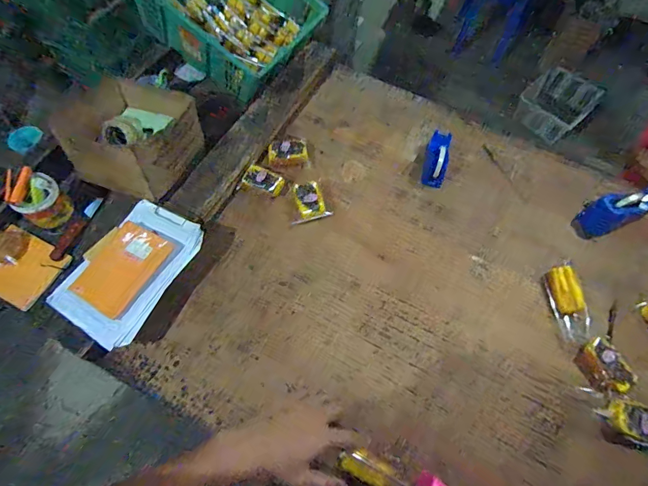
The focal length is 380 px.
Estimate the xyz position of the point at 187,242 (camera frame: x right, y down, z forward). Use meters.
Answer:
(-0.342, -0.001, 0.956)

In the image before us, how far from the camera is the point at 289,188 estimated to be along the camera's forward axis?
3.671ft

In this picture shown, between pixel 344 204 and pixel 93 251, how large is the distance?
675 millimetres

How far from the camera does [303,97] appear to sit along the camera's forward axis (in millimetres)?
1278

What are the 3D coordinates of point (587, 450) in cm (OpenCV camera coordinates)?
(57.8, 45.5, 83.6)

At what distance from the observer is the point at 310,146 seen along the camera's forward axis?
1.205m

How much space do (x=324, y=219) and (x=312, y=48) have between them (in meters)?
0.629

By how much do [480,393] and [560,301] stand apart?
32.9 centimetres

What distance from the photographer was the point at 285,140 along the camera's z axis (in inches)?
46.31

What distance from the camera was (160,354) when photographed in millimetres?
899

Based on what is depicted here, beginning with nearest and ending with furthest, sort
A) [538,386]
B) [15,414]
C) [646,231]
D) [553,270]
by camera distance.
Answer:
[15,414], [538,386], [553,270], [646,231]

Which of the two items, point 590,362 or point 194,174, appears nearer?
point 590,362

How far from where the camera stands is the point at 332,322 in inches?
37.64

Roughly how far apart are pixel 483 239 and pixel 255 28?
101.3 cm

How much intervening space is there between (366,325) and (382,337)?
0.049 meters

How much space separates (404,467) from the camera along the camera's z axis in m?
0.815

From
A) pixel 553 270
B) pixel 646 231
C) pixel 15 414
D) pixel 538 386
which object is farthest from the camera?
pixel 646 231

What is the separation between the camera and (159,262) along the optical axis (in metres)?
0.925

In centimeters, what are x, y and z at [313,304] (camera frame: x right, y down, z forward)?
(-2.7, 16.0, 98.5)

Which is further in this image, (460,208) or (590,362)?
(460,208)

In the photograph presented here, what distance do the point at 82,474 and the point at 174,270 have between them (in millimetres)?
441

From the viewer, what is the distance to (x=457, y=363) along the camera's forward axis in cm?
91.8
